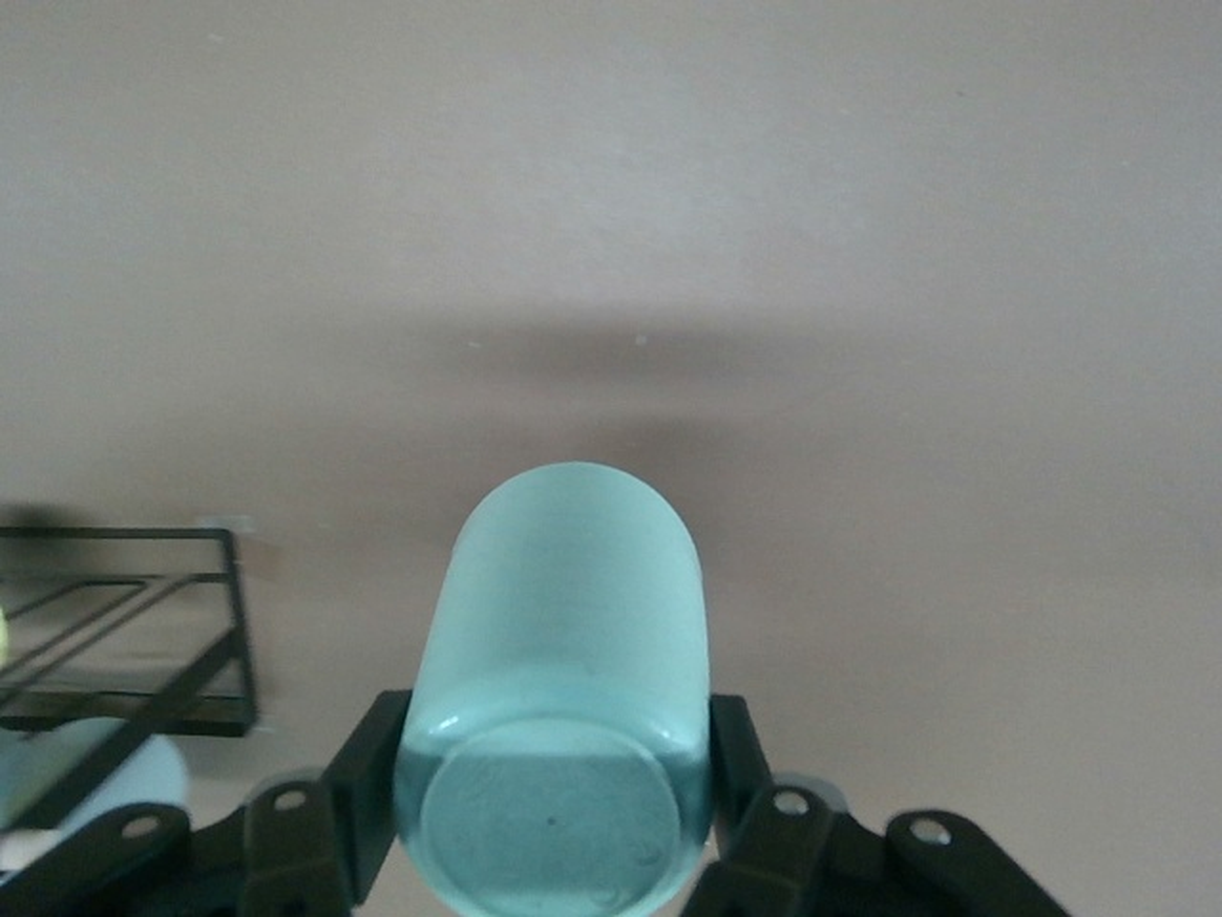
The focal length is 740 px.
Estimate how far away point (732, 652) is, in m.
0.44
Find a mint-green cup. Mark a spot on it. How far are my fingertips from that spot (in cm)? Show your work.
Where the fingertips would meet: pixel (567, 730), depth ≈ 16.4 cm
Mint-green cup: pixel (554, 768), depth ≈ 12.2 cm
Forward = object depth − fingertip depth = 12.2 − 16.4 = -4.2 cm
Right of the fingertips ≈ 0.1 cm
Down from the fingertips ≈ -0.9 cm
Total distance = √(forward² + right² + down²) = √((-4.2)² + 0.1² + (-0.9)²) = 4.3 cm
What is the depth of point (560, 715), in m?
0.12
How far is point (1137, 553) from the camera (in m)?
0.42
